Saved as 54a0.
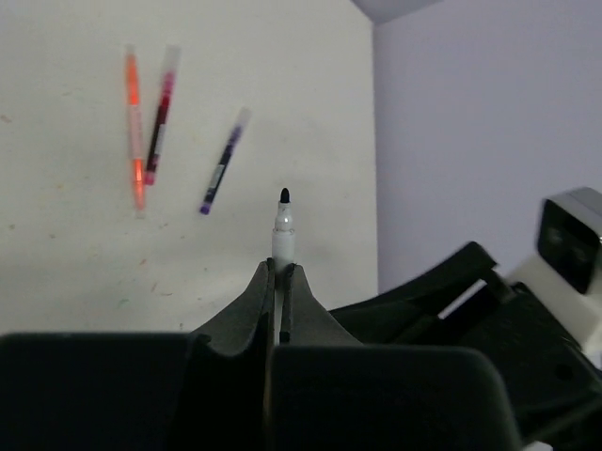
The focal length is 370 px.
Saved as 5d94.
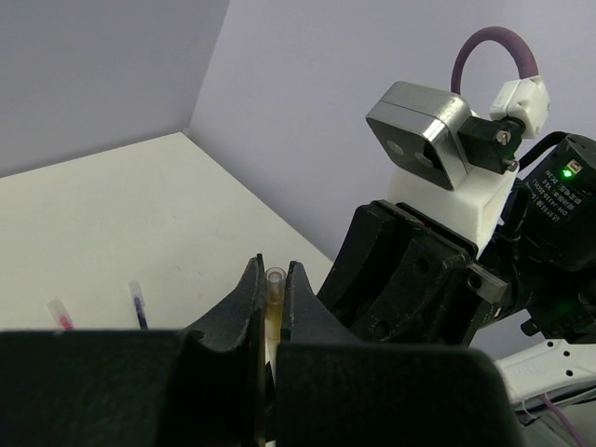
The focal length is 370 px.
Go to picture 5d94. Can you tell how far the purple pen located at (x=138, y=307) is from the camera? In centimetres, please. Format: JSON {"result_cm": 53.8}
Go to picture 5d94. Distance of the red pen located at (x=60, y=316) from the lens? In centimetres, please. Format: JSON {"result_cm": 48.4}
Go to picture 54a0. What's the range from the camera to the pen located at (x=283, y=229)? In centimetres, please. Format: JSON {"result_cm": 13.9}
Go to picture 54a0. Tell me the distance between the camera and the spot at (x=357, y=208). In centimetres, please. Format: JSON {"result_cm": 67.1}
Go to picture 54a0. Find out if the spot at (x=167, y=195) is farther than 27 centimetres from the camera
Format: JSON {"result": true}
